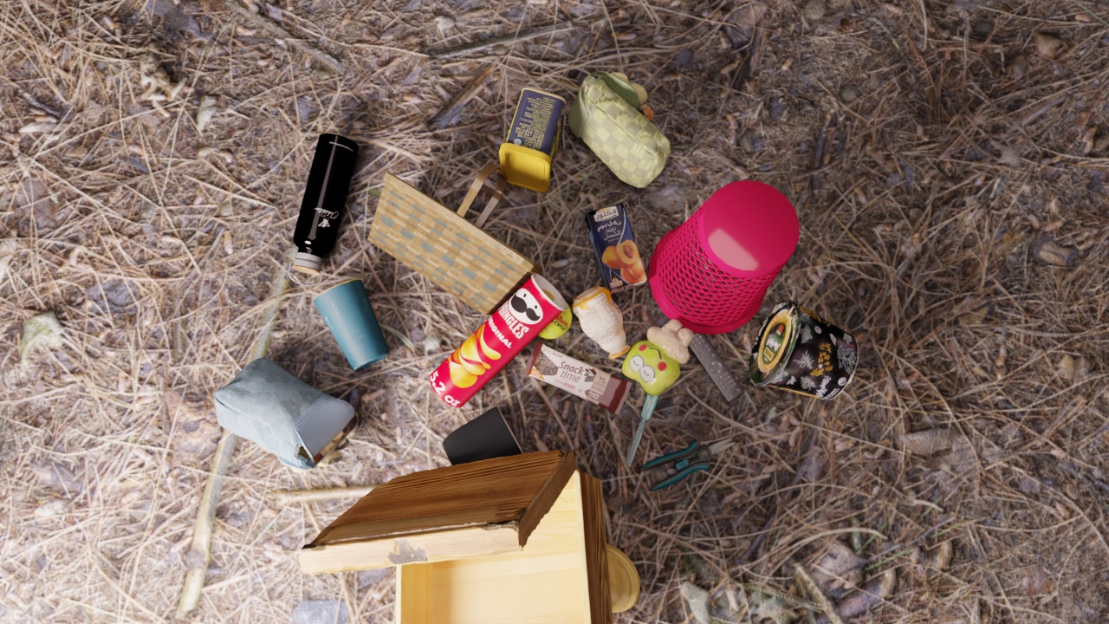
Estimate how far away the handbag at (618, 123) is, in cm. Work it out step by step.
Endpoints: (581, 83), (664, 166)
Actual size: about 18.1 cm
Size in the image = sqrt((664 - 581)^2 + (166 - 83)^2) = 117 px
Focal length: about 800 px
Depth = focal length * actual size / size in the image = 800 * 18.1 / 117 = 123.8 cm
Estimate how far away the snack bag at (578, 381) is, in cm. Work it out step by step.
Endpoints: (531, 357), (625, 398)
Actual size: about 15.6 cm
Size in the image = sqrt((625 - 531)^2 + (398 - 357)^2) = 103 px
Depth = focal length * actual size / size in the image = 800 * 15.6 / 103 = 121.2 cm
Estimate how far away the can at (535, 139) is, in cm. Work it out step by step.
Endpoints: (541, 90), (520, 186)
Actual size: about 14.8 cm
Size in the image = sqrt((541 - 520)^2 + (186 - 90)^2) = 98 px
Depth = focal length * actual size / size in the image = 800 * 14.8 / 98 = 120.8 cm
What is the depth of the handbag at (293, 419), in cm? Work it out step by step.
Endpoints: (228, 383), (339, 445)
Actual size: about 18.3 cm
Size in the image = sqrt((339 - 228)^2 + (445 - 383)^2) = 127 px
Depth = focal length * actual size / size in the image = 800 * 18.3 / 127 = 115.3 cm
